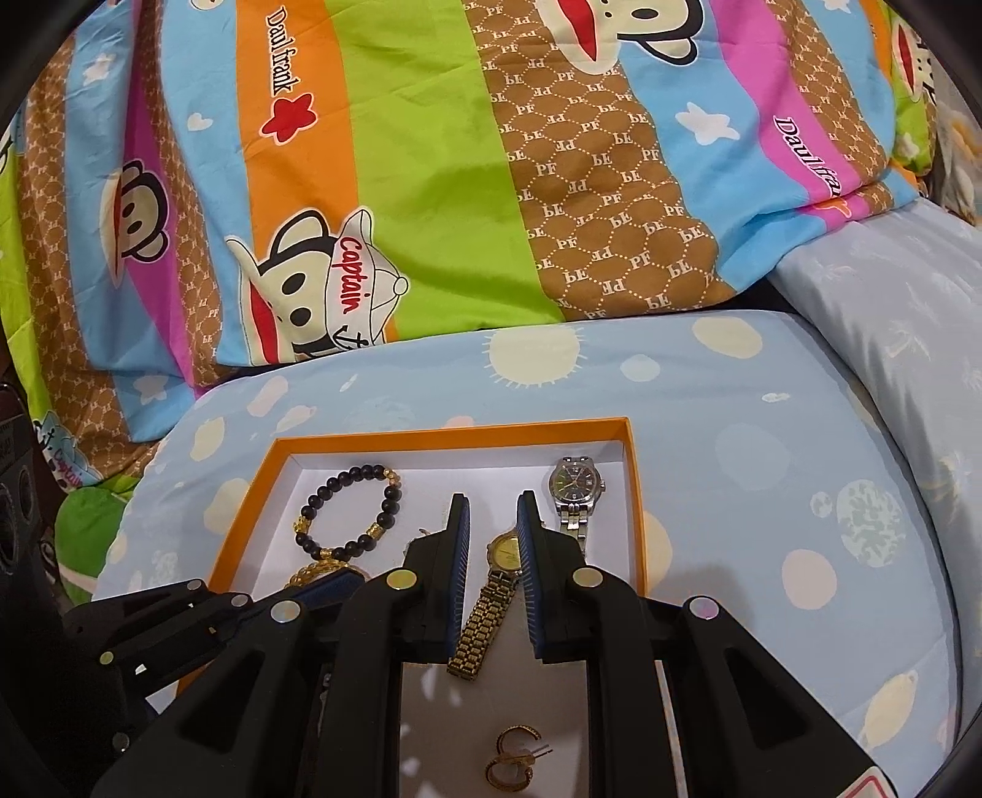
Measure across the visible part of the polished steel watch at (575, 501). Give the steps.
Actual span ≈ 2.2 cm
Edges: (549, 493), (594, 507)
Span in the image = √((594 − 549)² + (507 − 493)²) = 47 px
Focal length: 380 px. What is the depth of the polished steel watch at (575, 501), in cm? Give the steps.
Distance = focal length × actual span / span in the image = 380 × 2.2 / 47 = 17.8 cm
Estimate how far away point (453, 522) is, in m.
0.105
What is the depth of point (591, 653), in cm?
6.4
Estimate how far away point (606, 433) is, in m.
0.167
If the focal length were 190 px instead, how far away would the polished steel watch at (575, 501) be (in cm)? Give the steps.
Distance = focal length × actual span / span in the image = 190 × 2.2 / 47 = 8.9 cm
